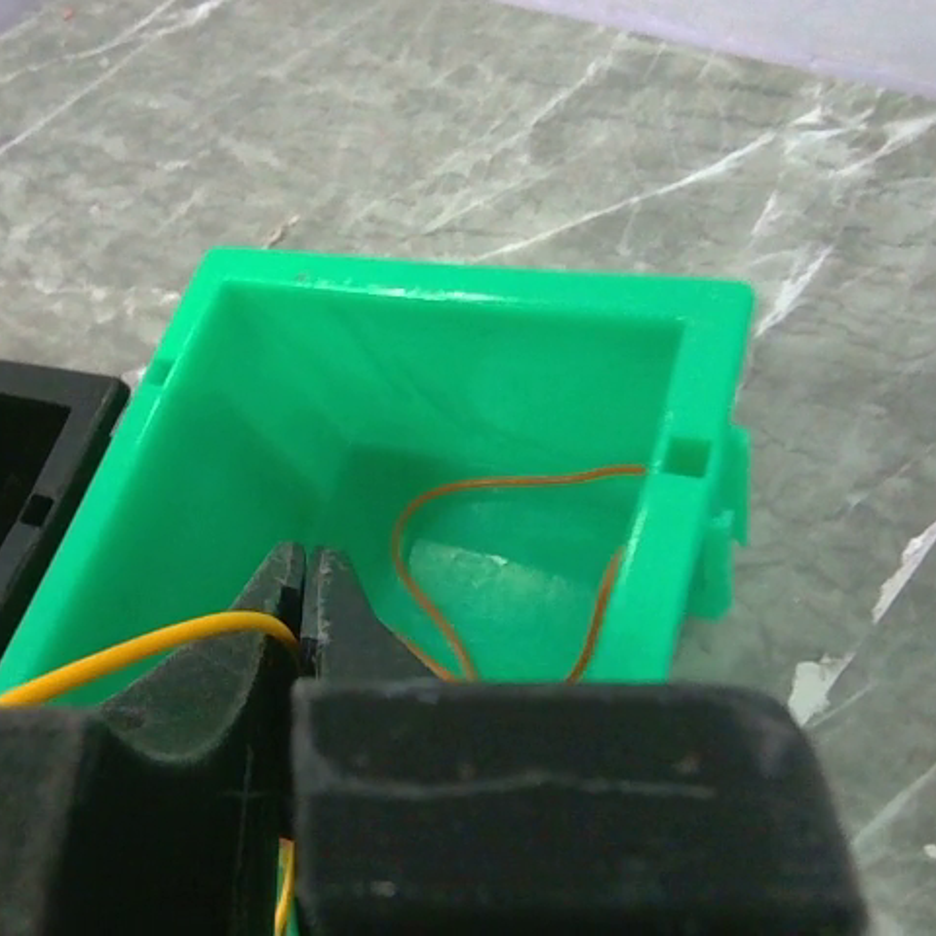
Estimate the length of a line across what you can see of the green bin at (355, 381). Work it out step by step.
Real size ≈ 12.6 cm
Edges: (97, 473), (746, 459)
Size in the image = √((746 - 97)² + (473 - 459)²) = 649 px
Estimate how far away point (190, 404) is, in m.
0.188
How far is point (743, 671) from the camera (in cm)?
18.9
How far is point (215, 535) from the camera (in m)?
0.201
